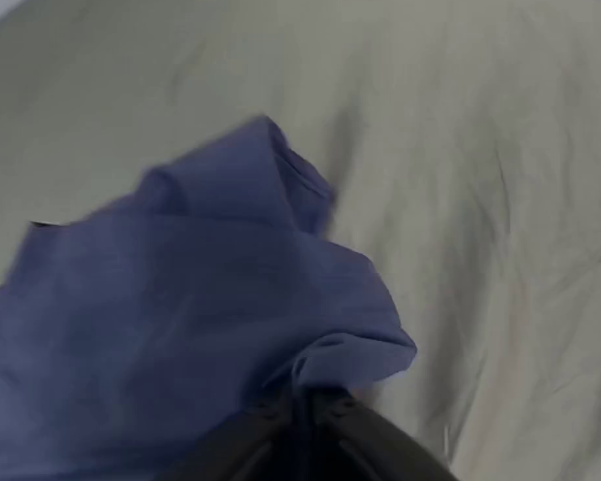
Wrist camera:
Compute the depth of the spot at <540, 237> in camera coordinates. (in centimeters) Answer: Approximately 14.7 cm.
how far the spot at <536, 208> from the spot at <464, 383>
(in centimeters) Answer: My estimate is 8.9 cm.
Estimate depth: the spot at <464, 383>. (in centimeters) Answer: Close to 12.9 cm.
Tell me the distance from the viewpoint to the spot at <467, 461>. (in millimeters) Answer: 115 mm.
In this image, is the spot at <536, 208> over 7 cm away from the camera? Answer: Yep.
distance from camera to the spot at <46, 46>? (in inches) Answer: I'd say 14.7 in.
